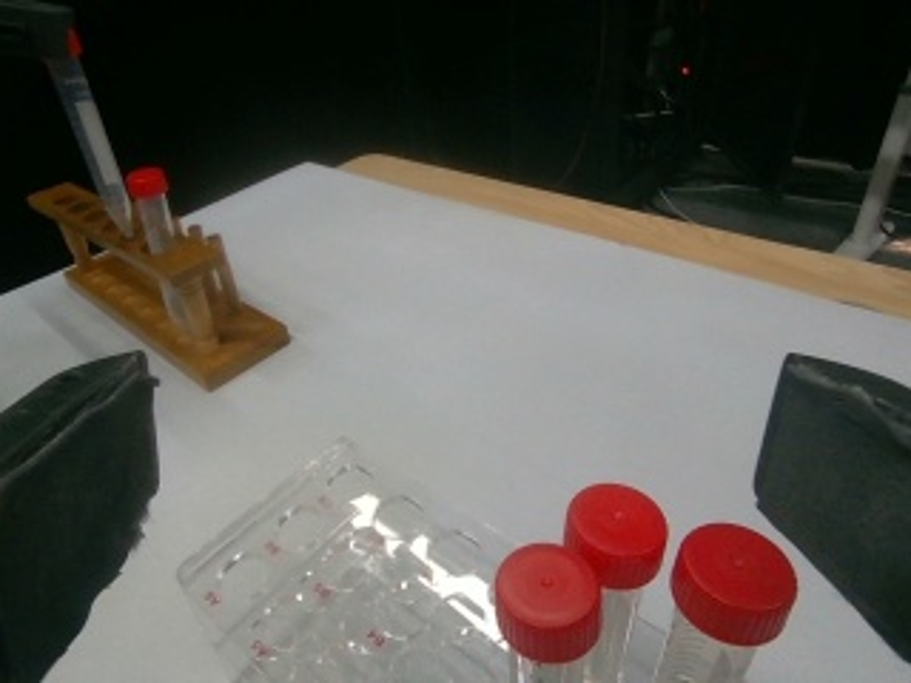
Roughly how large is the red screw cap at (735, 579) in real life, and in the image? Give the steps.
Actual size ≈ 2.2 cm
Endpoints: (709, 632), (757, 535)
Apparent size = sqrt((757 - 709)^2 + (632 - 535)^2) = 108 px
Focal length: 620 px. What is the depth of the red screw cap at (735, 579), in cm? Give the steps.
Depth = focal length * actual size / apparent size = 620 * 2.2 / 108 = 12.6 cm
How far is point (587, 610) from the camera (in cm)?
11.6
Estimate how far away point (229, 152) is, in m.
1.301
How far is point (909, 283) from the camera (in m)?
0.422
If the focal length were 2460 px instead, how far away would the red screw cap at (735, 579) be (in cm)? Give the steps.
Depth = focal length * actual size / apparent size = 2460 * 2.2 / 108 = 50.1 cm
